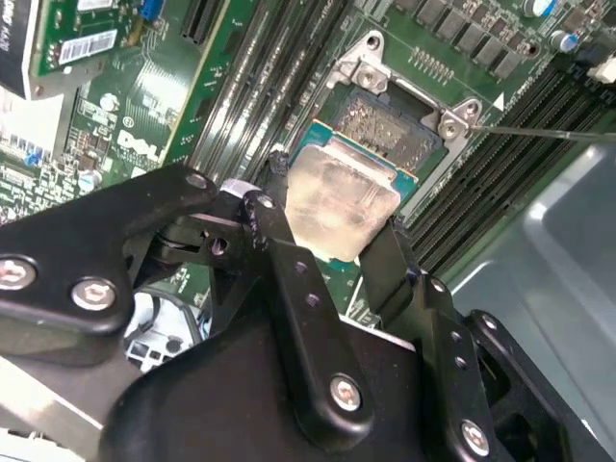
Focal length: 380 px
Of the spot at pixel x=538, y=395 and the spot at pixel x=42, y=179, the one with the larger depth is the spot at pixel x=42, y=179.
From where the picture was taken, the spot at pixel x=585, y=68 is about 6 inches away.
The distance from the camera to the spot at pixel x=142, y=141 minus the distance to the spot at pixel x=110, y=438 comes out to 6 inches.
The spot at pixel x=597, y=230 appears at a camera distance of 7 inches.
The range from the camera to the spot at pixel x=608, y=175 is 7 inches.
